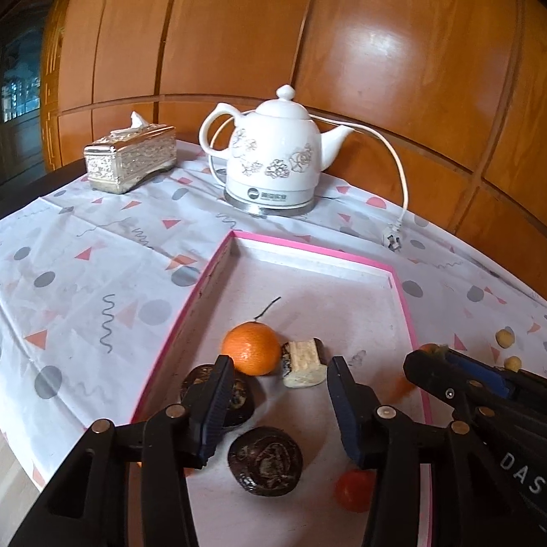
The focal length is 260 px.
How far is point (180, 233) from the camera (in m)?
0.31
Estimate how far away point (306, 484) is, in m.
0.13
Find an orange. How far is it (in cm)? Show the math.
Pixel: (251, 348)
Opposite edges: (247, 321), (278, 364)
Size in pixels = sqrt((278 - 247)**2 + (364 - 321)**2) = 53 px
True size ~ 3.5 cm
Distance from the camera = focal length * true size / size in pixels = 260 * 3.5 / 53 = 17.2 cm
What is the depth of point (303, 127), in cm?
30.7
